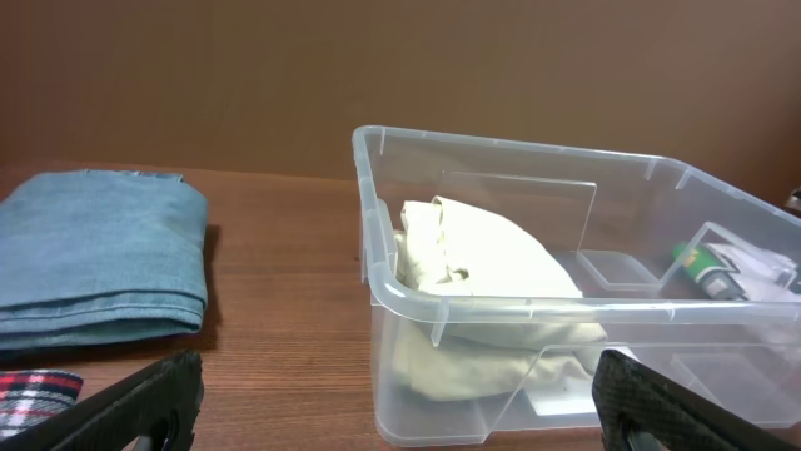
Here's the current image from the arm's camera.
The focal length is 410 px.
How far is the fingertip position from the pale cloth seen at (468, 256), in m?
0.254 m
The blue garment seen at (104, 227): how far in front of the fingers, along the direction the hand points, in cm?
23.3 cm
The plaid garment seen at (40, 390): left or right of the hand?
left
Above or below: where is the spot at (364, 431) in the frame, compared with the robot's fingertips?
below
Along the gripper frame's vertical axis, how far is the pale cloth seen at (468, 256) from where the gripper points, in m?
0.101 m down
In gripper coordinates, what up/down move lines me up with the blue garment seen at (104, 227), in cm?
7.7 cm down
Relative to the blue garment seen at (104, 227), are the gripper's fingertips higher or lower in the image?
lower
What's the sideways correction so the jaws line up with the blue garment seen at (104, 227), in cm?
25.1 cm to the left
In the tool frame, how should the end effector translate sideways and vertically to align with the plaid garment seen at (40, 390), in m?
0.190 m to the left / 0.099 m down
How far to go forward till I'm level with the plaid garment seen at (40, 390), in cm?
8.2 cm
